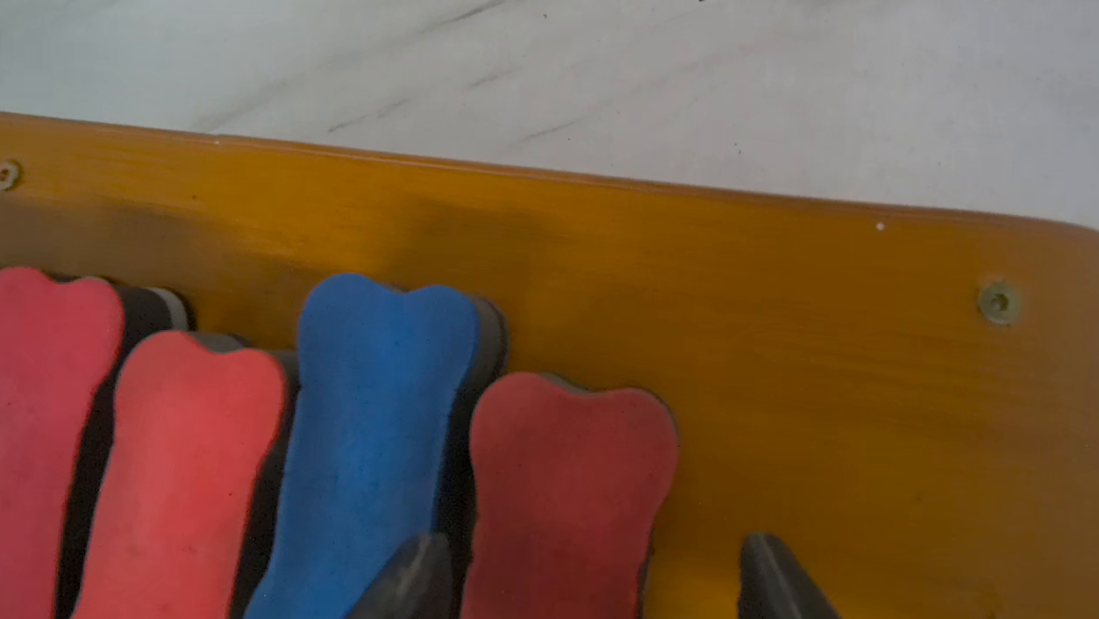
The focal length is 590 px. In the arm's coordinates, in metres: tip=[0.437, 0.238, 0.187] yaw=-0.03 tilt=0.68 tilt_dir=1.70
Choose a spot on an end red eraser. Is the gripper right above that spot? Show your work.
End red eraser: at (564, 478)
Where the gripper would land: (598, 560)
Gap right in the picture ≈ -0.005 m
Gap up in the picture ≈ 0.012 m
Picture right, in the arm's axes = (cos(yaw), sin(yaw)) = (cos(-0.03), sin(-0.03)) = (1.000, -0.030)
Picture up, in the arm's axes = (-sin(yaw), cos(yaw)) = (0.030, 1.000)
Move = gap right × picture right + gap up × picture up = -0.005 × (1.000, -0.030) + 0.012 × (0.030, 1.000) = (-0.005, 0.012) m
Goal = tip + move = (0.437, 0.238) + (-0.005, 0.012) = (0.432, 0.250) m
Distance to move = √((-0.005)² + 0.012²) = 0.013 m
Lined up (within 0.02 m)? 0.013 < 0.02, so yes
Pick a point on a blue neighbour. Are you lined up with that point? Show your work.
Blue neighbour: at (373, 434)
Where the gripper would land: (598, 560)
Gap right in the picture ≈ -0.043 m
Gap up in the picture ≈ 0.019 m
Picture right, in the arm's axes = (cos(yaw), sin(yaw)) = (cos(-0.03), sin(-0.03)) = (1.000, -0.030)
Picture up, in the arm's axes = (-sin(yaw), cos(yaw)) = (0.030, 1.000)
Move = gap right × picture right + gap up × picture up = -0.043 × (1.000, -0.030) + 0.019 × (0.030, 1.000) = (-0.042, 0.020) m
Goal = tip + move = (0.437, 0.238) + (-0.042, 0.020) = (0.395, 0.258) m
Distance to move = √((-0.042)² + 0.020²) = 0.047 m
Lined up (within 0.02 m)? 0.047 ≥ 0.02, so no
